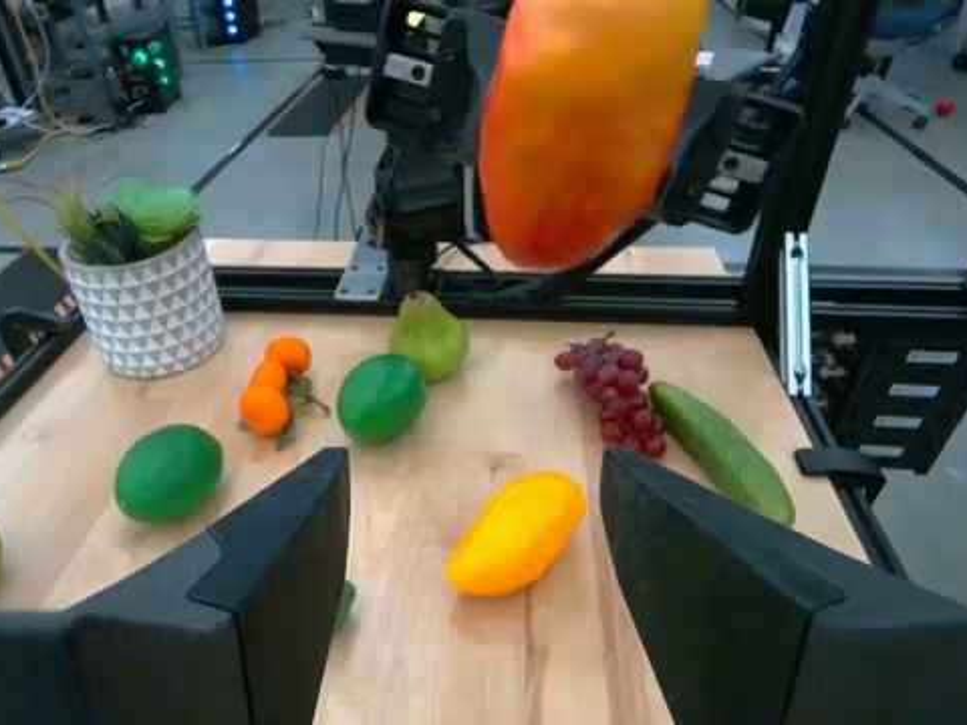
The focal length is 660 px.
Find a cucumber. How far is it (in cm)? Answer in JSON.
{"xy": [738, 470], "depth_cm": 47.1}
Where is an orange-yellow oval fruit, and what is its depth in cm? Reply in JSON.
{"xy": [595, 71], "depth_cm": 16.9}
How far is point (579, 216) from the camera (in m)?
0.198
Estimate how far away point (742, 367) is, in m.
0.615
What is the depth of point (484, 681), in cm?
38.6
